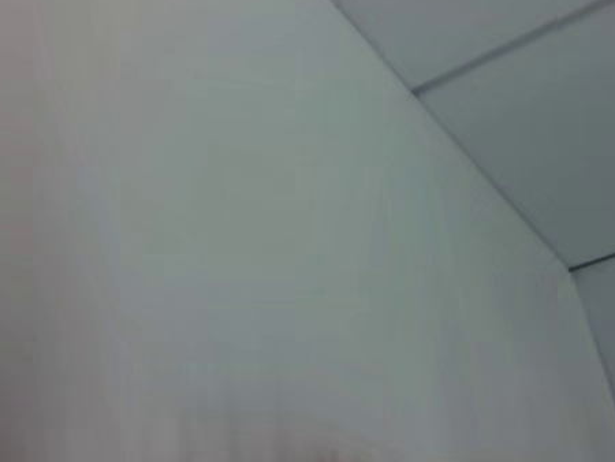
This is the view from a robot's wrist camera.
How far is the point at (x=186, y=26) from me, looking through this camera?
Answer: Approximately 31.0 cm.
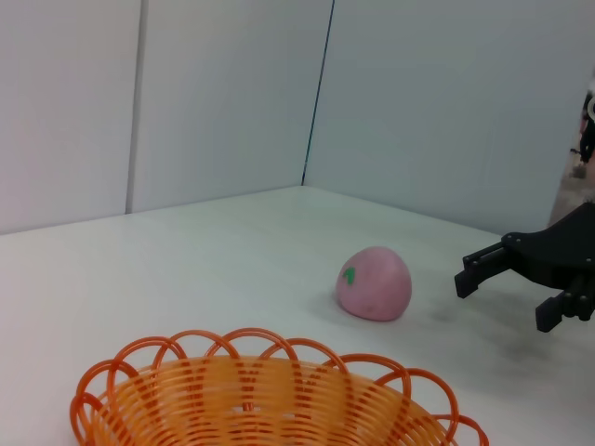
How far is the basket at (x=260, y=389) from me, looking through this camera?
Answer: Approximately 28.8 cm.
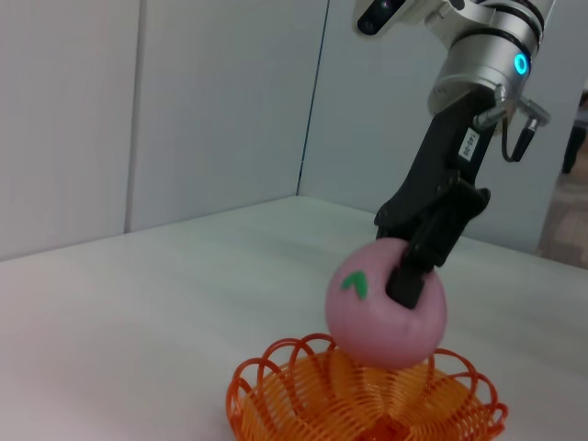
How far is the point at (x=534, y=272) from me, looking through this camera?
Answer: Approximately 69.1 cm.
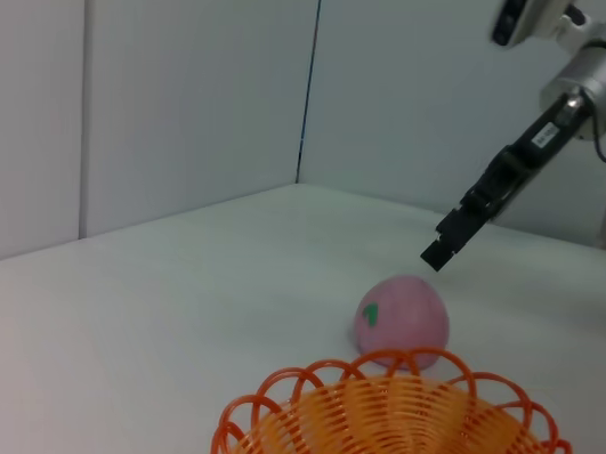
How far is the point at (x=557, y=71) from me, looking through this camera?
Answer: Approximately 74.3 cm.
